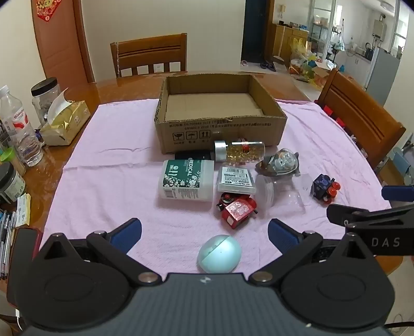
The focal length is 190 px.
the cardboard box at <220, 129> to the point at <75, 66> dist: 213.3 centimetres
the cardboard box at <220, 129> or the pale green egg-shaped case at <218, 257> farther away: the cardboard box
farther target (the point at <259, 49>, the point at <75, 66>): the point at <259, 49>
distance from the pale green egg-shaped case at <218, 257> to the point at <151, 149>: 25.4 centimetres
